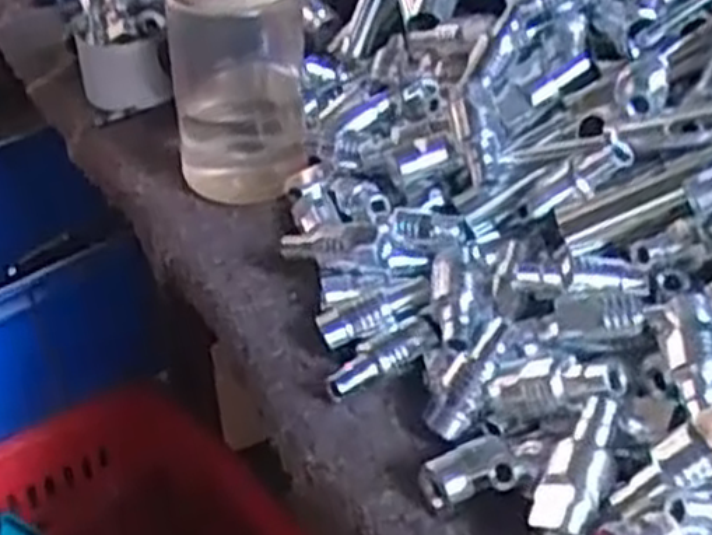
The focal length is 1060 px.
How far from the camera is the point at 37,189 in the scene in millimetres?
1099

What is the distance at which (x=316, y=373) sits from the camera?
0.473 m

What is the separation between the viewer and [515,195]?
49.5 centimetres

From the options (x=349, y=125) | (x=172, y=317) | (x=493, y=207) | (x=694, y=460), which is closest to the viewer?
(x=694, y=460)

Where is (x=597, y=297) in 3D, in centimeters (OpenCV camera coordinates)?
(9.4, 1.1, 42.9)

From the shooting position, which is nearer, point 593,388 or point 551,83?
point 593,388

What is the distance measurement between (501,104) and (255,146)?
0.500ft

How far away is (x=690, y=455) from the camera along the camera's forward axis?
35.6cm

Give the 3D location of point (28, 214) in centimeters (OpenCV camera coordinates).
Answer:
(-35.3, -5.6, 111.9)

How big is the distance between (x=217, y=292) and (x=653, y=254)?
216mm

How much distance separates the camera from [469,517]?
402 millimetres

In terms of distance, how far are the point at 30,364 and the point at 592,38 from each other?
0.580 meters

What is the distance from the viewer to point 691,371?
15.08 inches

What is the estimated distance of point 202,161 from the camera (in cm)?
62.3

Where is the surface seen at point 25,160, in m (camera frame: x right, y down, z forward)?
(-0.346, -0.112, 1.083)

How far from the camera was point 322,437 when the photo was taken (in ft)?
1.490

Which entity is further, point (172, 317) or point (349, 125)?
point (172, 317)

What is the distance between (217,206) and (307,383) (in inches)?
5.97

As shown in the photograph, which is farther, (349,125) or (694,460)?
(349,125)

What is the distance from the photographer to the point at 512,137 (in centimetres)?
52.1

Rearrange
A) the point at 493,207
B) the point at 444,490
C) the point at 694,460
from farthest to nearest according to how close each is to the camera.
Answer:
1. the point at 493,207
2. the point at 444,490
3. the point at 694,460

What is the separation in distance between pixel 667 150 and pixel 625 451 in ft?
0.425

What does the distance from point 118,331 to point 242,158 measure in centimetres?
34.5
